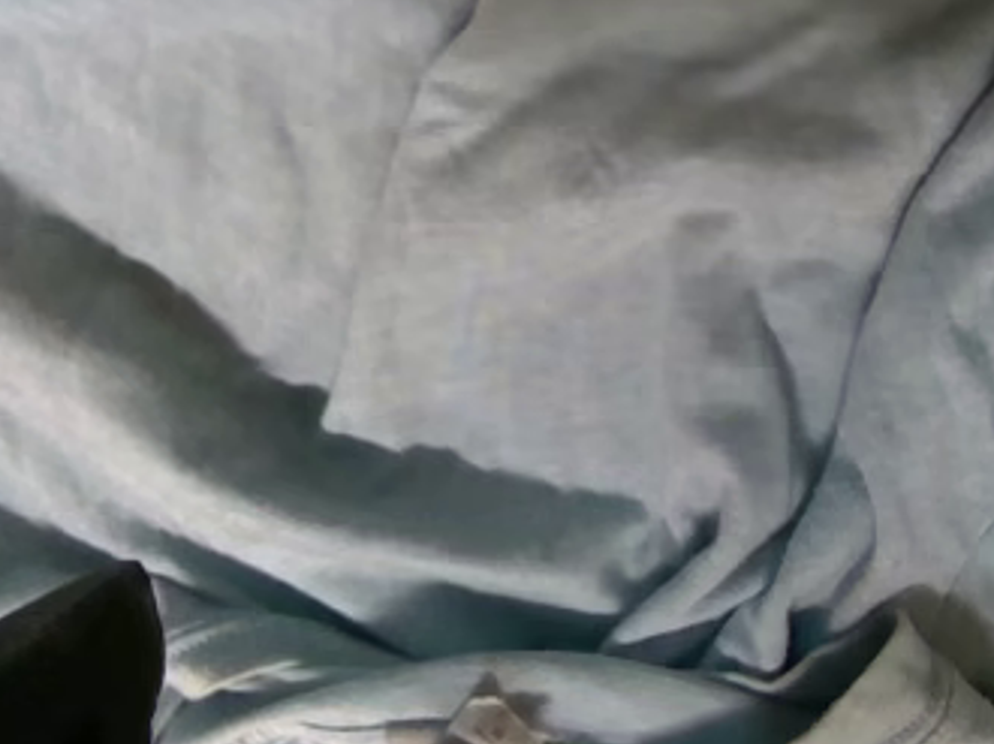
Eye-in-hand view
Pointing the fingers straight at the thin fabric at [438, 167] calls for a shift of 1.5 inches left and 0.4 inches up.
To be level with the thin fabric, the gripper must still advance 4.4 inches.
